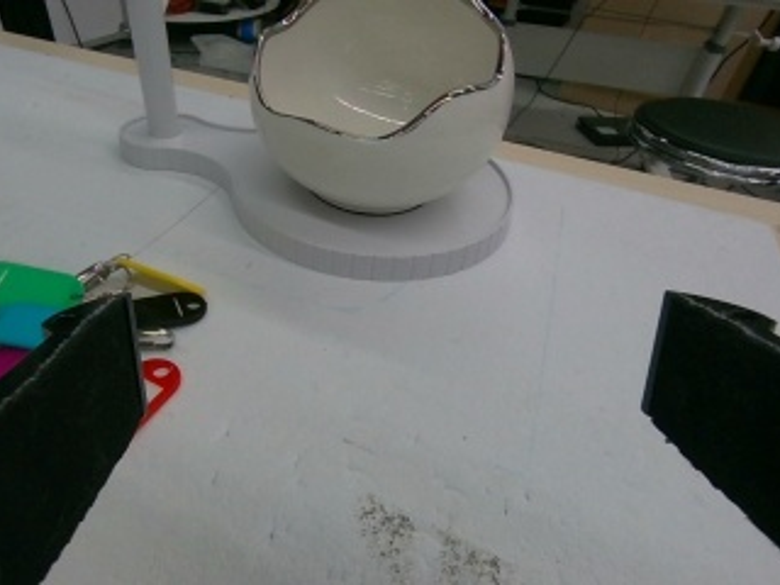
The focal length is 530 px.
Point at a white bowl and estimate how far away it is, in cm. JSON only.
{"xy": [381, 79], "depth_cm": 31.3}
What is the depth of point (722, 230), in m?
0.322
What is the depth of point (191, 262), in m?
0.267
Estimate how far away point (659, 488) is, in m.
0.185
